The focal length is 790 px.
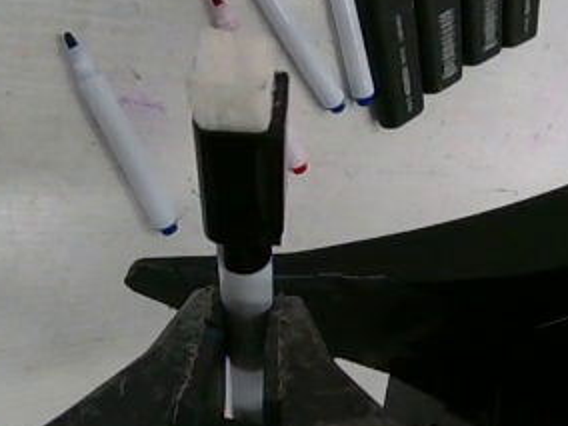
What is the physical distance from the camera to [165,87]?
0.289 metres

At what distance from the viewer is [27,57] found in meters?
0.255

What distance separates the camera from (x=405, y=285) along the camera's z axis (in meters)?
0.165

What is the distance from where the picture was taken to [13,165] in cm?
26.6

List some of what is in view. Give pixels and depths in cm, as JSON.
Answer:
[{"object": "thin white pen", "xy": [243, 281], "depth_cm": 13.0}]

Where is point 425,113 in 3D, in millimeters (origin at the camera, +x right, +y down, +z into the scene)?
(67, -48, 377)

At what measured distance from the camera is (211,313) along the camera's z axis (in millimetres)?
131

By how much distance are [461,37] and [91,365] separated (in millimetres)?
216

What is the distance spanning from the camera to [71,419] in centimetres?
8.8

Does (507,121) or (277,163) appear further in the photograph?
(507,121)

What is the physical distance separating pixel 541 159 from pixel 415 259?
30.6 centimetres

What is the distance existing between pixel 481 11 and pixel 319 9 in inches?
3.26

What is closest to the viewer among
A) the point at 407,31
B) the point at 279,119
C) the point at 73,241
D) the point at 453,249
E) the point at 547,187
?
the point at 279,119

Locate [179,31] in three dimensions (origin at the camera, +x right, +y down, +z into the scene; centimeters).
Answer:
(-3.8, -6.5, 28.4)

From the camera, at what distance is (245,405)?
0.472 ft

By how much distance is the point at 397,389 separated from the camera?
0.207 m

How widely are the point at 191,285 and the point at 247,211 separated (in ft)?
0.234

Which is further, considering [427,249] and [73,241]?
[73,241]
